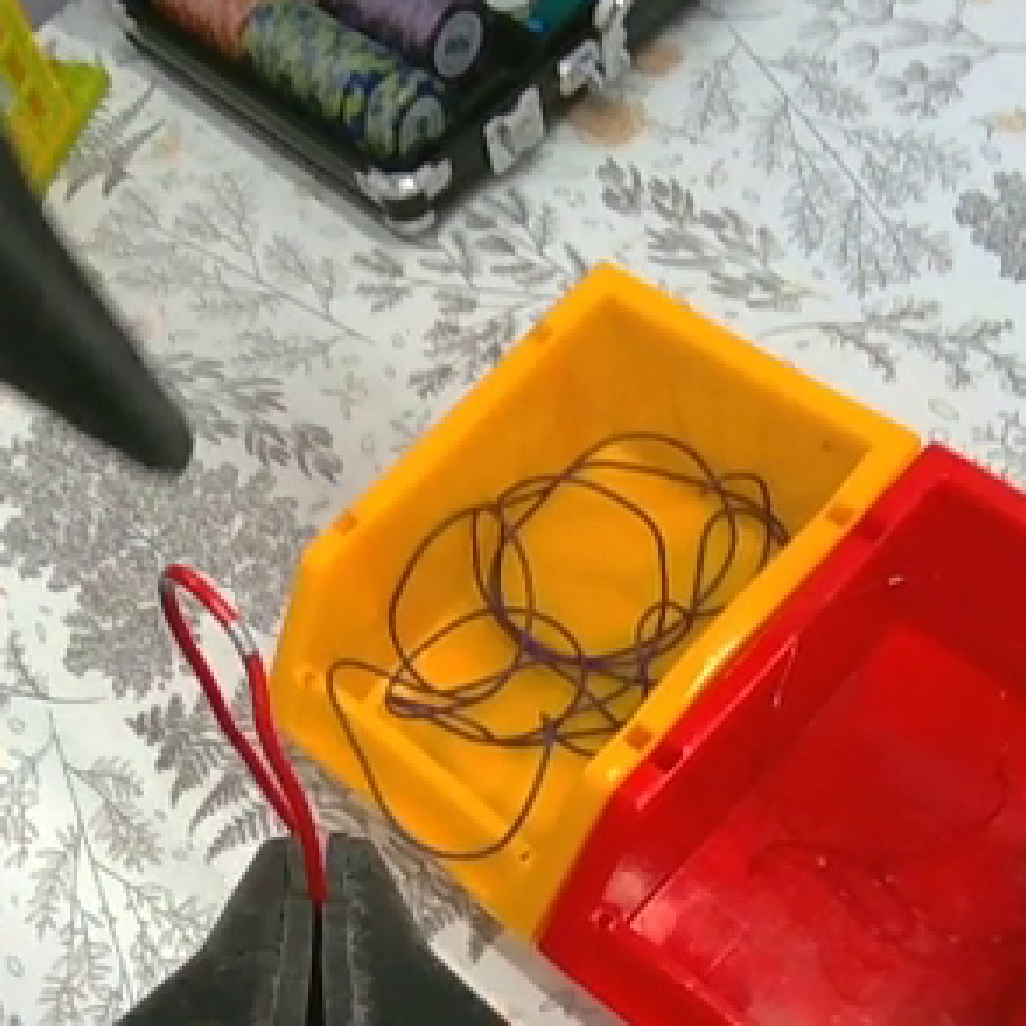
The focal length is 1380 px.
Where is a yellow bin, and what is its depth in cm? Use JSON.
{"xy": [618, 362], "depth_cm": 45.5}
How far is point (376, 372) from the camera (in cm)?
54.5
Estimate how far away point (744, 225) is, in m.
0.534
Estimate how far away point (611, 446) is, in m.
0.481
